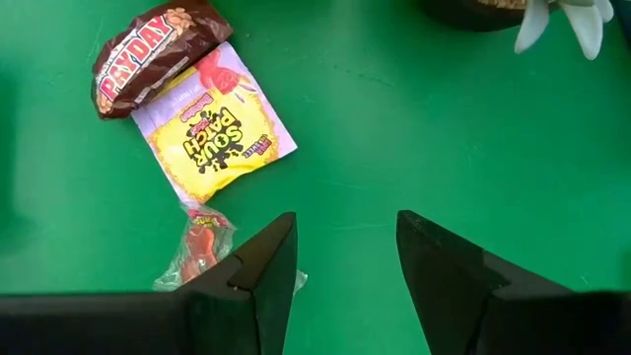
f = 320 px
the yellow Sour Patch packet at pixel (215, 134) how wide
8.0cm
Find the distance between the yellow Sour Patch packet at pixel (215, 134) and the camera.
19.9cm
